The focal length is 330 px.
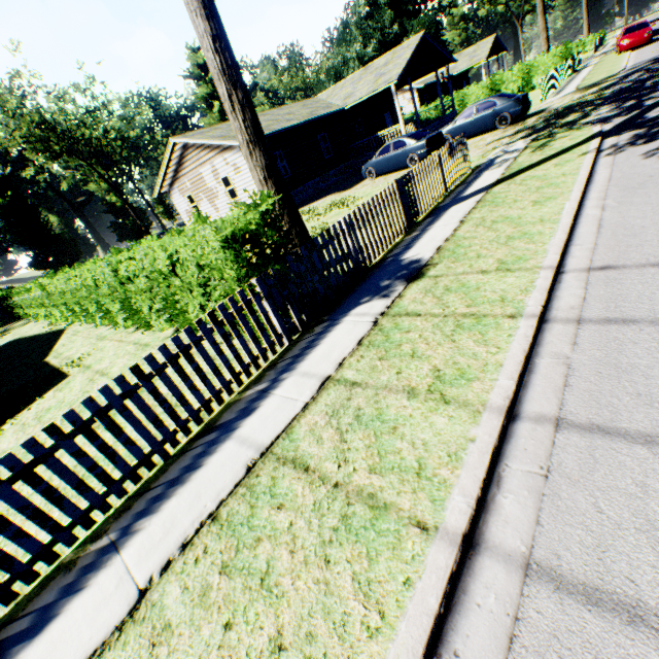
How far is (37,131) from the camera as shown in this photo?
41.0 m

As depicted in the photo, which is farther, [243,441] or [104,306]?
[104,306]

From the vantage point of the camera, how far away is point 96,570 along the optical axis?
3117mm

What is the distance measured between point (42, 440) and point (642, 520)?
861cm

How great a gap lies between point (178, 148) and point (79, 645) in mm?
25714

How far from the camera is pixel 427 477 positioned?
104 inches

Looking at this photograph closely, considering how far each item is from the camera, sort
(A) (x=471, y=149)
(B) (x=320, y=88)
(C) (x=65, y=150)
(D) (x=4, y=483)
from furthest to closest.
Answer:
(B) (x=320, y=88)
(C) (x=65, y=150)
(A) (x=471, y=149)
(D) (x=4, y=483)

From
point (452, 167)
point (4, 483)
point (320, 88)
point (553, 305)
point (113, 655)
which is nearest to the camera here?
point (113, 655)

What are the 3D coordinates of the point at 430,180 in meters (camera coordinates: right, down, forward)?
(2.89, -4.23, 9.38)

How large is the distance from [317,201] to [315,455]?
66.4 feet

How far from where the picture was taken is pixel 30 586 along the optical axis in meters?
3.39

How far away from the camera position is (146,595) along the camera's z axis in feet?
8.88

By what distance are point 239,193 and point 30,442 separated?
20.7 metres

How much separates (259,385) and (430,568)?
3234 mm

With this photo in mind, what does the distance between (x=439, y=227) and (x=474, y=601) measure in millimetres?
7182

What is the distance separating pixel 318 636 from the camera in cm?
204

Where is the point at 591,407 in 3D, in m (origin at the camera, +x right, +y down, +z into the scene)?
(2.18, 0.65, 2.75)

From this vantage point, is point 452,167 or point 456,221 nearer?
point 456,221

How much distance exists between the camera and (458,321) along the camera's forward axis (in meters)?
4.26

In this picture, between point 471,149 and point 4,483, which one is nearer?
point 4,483

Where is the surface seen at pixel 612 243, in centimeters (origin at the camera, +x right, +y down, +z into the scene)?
(398, -121, 464)

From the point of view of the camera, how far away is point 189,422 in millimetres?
4480

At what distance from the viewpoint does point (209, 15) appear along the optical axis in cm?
621
